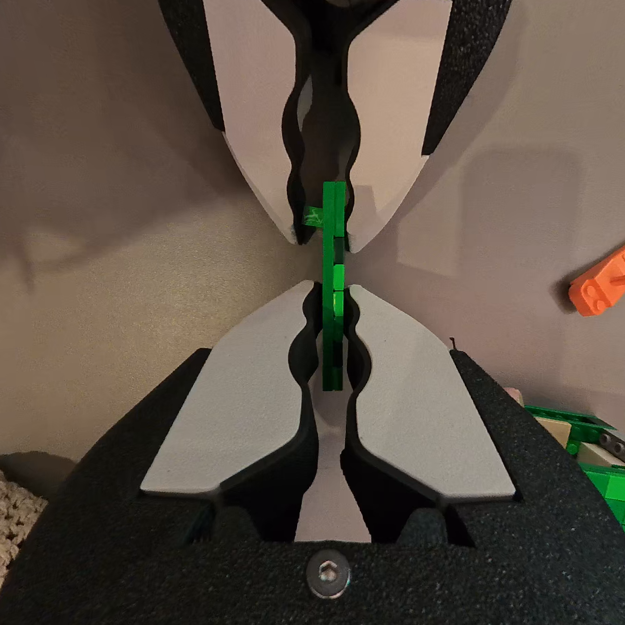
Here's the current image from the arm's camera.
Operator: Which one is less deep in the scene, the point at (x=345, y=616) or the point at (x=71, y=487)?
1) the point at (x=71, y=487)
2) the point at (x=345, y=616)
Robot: 2
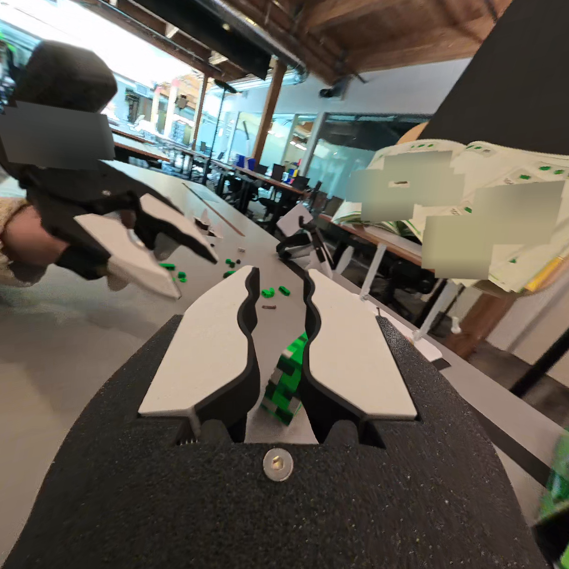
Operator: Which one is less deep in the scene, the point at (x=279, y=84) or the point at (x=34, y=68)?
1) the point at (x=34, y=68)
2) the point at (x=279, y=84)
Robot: 1
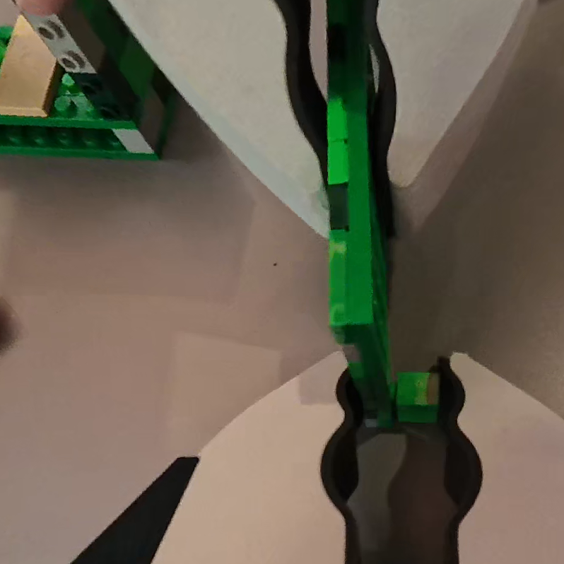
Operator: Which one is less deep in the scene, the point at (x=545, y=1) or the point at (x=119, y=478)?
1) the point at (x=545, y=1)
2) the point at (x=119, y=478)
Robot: 2
